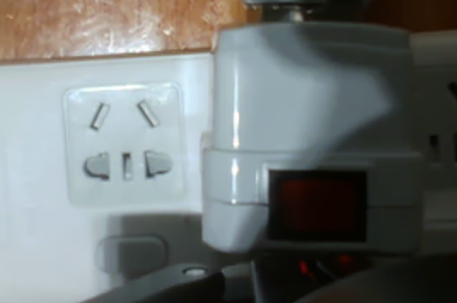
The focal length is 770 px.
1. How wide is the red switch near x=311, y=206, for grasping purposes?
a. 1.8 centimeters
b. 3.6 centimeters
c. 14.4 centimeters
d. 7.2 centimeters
a. 1.8 centimeters
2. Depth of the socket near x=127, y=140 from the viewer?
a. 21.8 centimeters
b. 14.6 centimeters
a. 21.8 centimeters
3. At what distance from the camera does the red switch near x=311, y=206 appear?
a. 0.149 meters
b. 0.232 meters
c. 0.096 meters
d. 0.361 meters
a. 0.149 meters
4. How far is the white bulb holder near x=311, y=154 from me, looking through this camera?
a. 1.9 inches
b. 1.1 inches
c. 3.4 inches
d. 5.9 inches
d. 5.9 inches
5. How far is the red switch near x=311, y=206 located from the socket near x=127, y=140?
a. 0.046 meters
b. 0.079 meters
b. 0.079 meters
